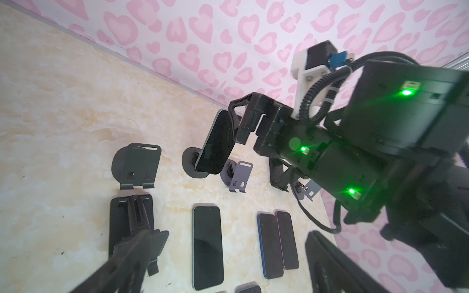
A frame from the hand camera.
<question>If one sentence says the dark stand @ [134, 167] is not left of centre and another says the dark stand @ [134, 167] is not right of centre, which sentence is wrong, the first or the second?</question>
<answer>the first</answer>
<question>What sign is the dark stand @ [134, 167]'s horizontal offset from centre if leftward counts as positive, positive or negative?</question>
<answer>positive</answer>
